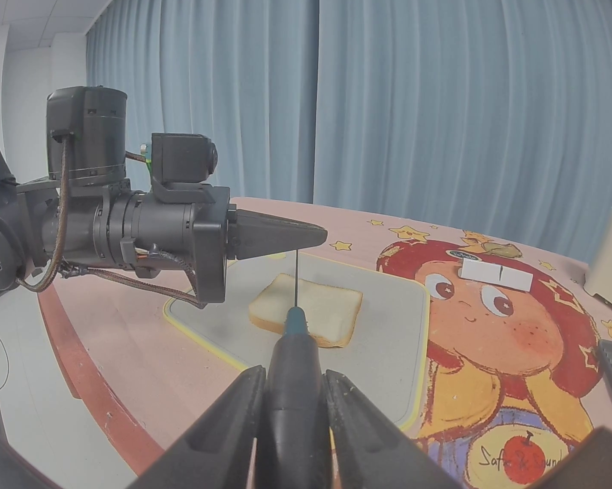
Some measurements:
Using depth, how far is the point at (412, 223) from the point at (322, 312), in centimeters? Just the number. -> 38.6
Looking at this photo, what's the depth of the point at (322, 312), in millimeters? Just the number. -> 204
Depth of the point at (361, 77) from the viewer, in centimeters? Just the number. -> 80.7
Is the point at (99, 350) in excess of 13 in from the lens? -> No
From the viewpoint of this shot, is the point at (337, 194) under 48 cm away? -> No
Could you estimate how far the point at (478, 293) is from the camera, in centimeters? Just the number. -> 24.6
